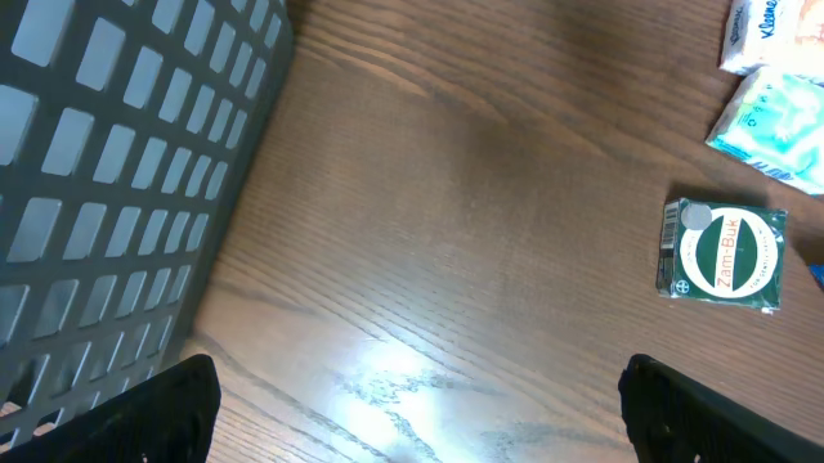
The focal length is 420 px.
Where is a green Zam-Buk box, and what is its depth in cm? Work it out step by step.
Position in the image: (722, 238)
Endpoints: (716, 302), (728, 205)
Size in pixels = √((728 - 716)² + (302 - 205)²) = 98 px
True size ≈ 6.0 cm
Depth = focal length × true size / size in pixels = 420 × 6.0 / 98 = 25.7 cm
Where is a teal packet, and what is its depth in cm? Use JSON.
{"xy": [767, 130], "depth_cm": 25.2}
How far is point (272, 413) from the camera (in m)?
0.314
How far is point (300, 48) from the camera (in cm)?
32.6
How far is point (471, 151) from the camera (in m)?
0.304
